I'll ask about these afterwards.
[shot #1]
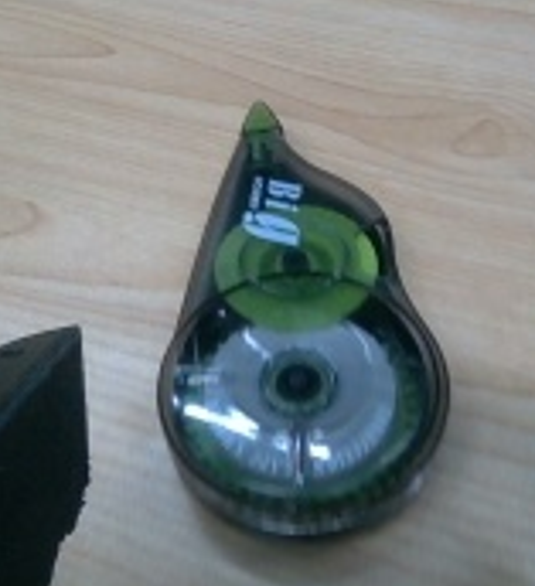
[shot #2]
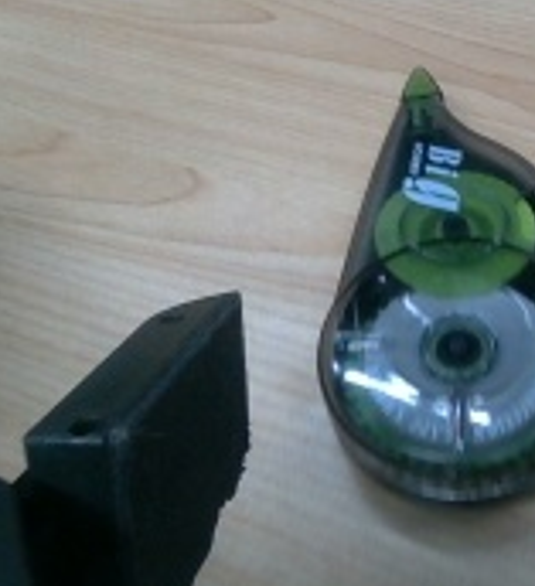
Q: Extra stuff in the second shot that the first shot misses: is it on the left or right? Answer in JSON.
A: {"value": "left"}
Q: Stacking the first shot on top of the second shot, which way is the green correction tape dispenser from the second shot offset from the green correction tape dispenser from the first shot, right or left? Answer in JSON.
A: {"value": "right"}
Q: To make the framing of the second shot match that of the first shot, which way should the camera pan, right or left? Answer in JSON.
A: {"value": "right"}
